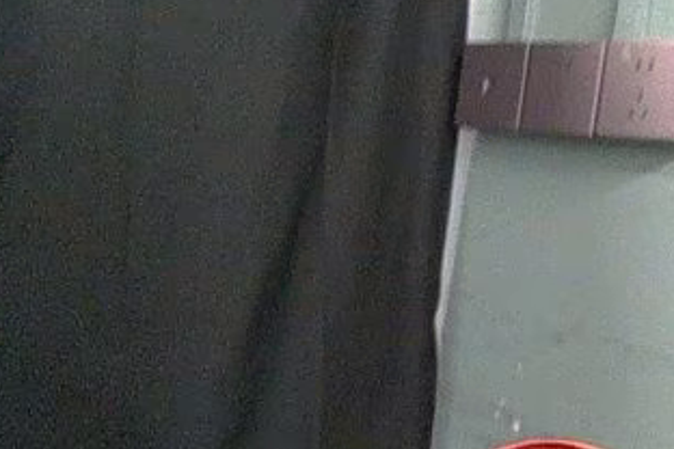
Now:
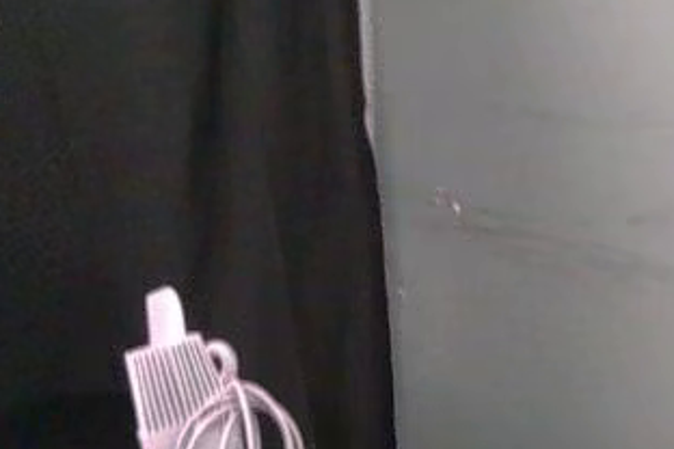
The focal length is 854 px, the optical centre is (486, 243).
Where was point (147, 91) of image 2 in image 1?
[218, 257]
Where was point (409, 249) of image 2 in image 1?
out of view
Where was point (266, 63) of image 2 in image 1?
[344, 245]
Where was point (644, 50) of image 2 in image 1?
out of view
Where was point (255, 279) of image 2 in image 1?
out of view
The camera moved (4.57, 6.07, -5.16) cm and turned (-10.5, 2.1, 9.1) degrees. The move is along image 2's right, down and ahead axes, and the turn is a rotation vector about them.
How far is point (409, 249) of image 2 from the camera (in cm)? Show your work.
Same point in image 1: out of view, so can't triangulate
Depth by eye ≈ 99.1 cm
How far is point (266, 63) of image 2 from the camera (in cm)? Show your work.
Same point in image 1: (344, 245)
Lens distortion: small
Corrected for the turn = (344, 245) rotated by (10.5, -2.1, -9.1) degrees = (299, 113)
Parallax in y = 113 - 63 = 50 px
Pixels from centre = 113 - 243 = -130 px
Depth = (focal length × move down - pixels from centre × move ahead) / parallax = (854 × 6.07 - (-130) × (-5.16)) / 50 = (5183.78 - 670.8) / 50 = 4512.98 / 50 = 90.3 cm
